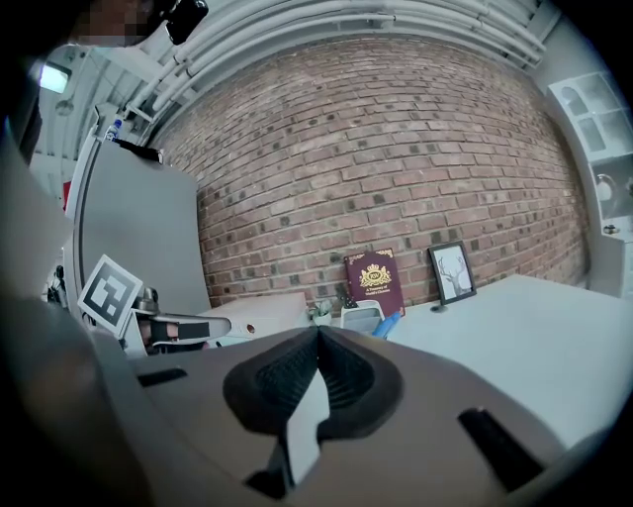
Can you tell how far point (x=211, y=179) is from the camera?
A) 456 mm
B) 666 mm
B) 666 mm
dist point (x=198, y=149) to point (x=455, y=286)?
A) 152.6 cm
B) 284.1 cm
A) 152.6 cm
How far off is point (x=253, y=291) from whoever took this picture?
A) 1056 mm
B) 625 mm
B) 625 mm
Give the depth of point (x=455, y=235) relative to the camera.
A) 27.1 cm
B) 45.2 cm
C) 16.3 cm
B) 45.2 cm
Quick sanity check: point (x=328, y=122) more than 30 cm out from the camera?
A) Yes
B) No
A) Yes
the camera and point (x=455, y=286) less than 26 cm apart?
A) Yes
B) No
B) No
